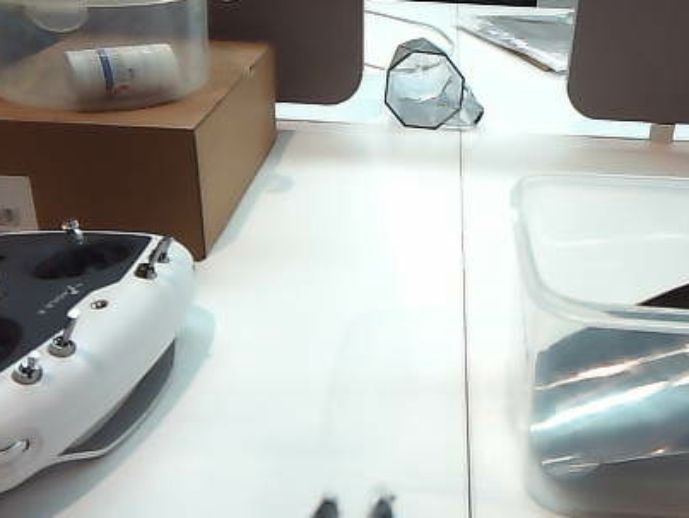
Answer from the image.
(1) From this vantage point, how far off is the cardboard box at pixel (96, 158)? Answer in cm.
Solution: around 49.2 centimeters
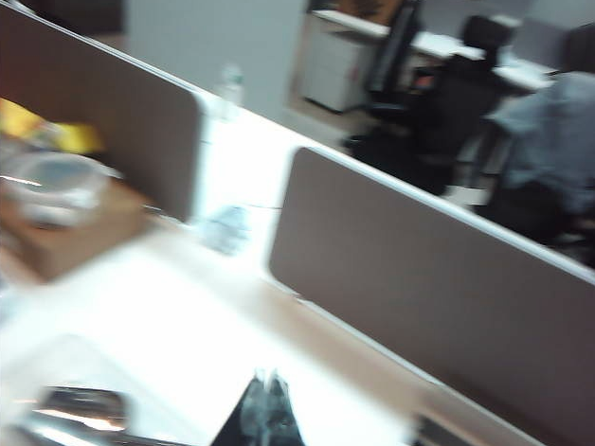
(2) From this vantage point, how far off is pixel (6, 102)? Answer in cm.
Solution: around 102.3 centimeters
